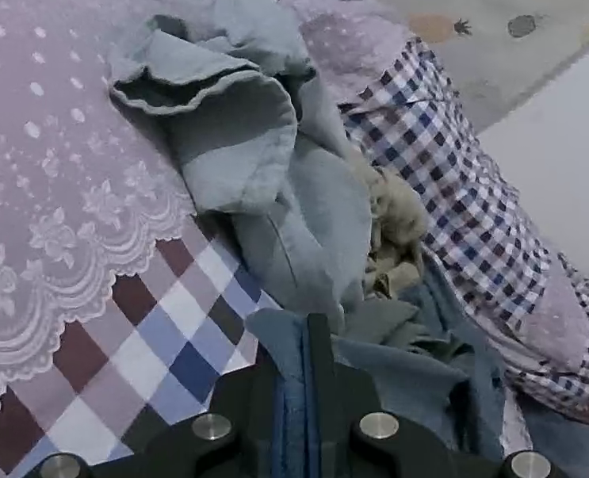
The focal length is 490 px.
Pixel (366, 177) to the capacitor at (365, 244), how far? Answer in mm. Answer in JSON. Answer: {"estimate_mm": null}
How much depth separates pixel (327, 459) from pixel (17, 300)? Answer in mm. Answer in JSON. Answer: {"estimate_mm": 92}
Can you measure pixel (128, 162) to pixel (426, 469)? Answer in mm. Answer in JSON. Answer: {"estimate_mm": 245}
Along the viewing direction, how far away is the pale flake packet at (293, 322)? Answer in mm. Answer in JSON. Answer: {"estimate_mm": null}
